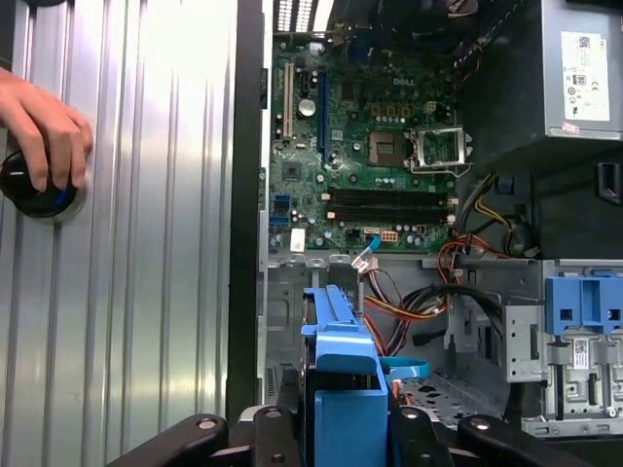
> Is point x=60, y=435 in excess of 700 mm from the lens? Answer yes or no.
no
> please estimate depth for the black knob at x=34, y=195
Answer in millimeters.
375
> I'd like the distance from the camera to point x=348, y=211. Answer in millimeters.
438
